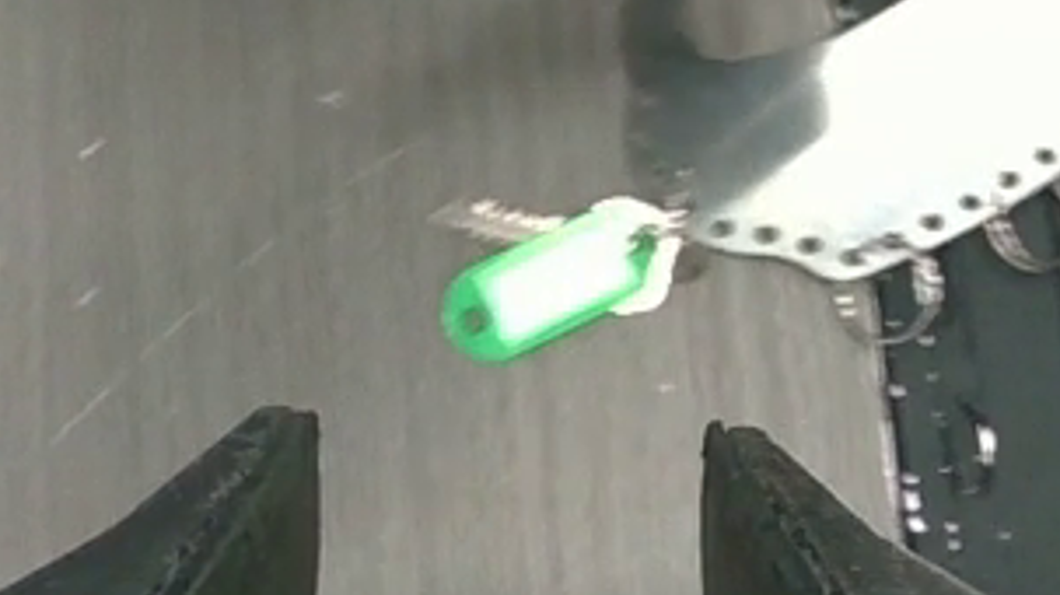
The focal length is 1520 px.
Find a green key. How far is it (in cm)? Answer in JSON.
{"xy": [554, 288], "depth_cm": 33.3}
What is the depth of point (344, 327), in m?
0.34
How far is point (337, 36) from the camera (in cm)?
35.1
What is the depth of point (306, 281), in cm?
33.9
